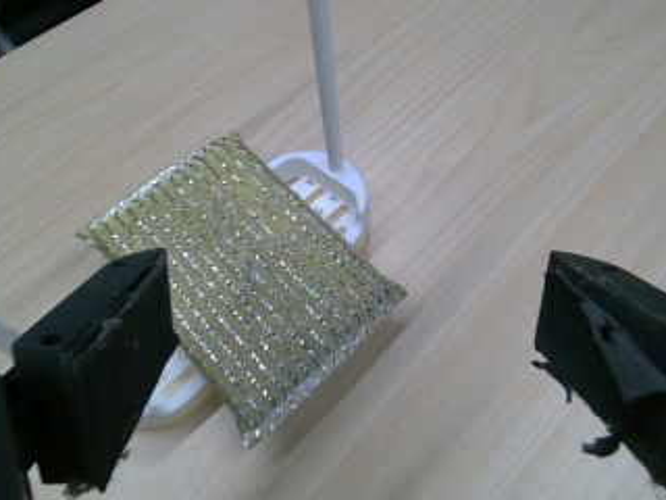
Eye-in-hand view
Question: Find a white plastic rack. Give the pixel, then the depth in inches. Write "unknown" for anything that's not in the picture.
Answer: (331,192), 9.8 inches

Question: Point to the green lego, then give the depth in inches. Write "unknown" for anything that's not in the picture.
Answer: unknown

